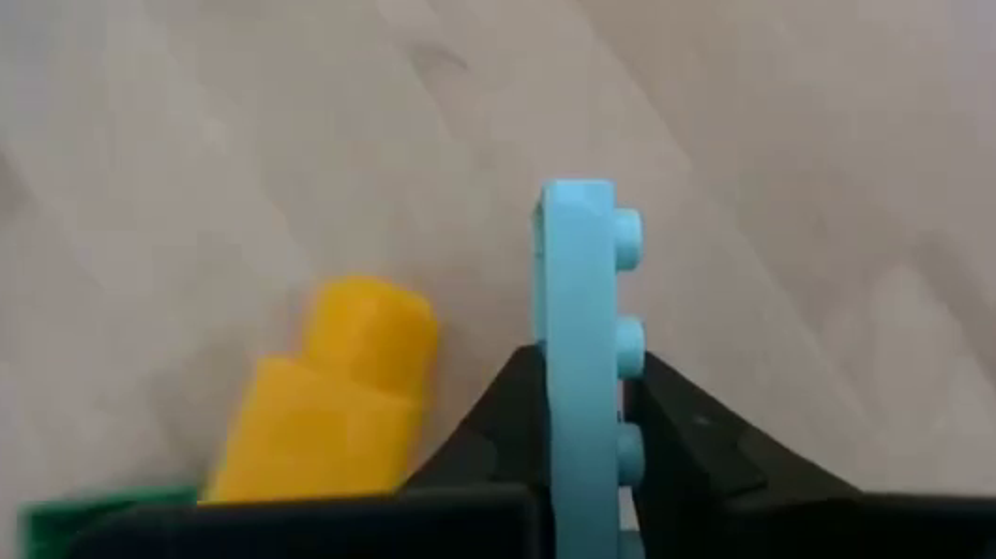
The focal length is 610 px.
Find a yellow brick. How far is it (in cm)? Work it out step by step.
Position in the image: (332, 398)
Opposite edges: (254, 375), (420, 441)
Size in pixels = √((420 - 254)² + (441 - 375)²) = 179 px
Actual size ≈ 3.3 cm
Distance from the camera = focal length · actual size / size in pixels = 610 · 3.3 / 179 = 11.2 cm
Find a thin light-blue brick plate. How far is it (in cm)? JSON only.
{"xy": [580, 314], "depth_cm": 8.7}
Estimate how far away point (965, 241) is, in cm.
15.5
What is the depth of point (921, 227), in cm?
15.4
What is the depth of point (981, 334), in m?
0.151
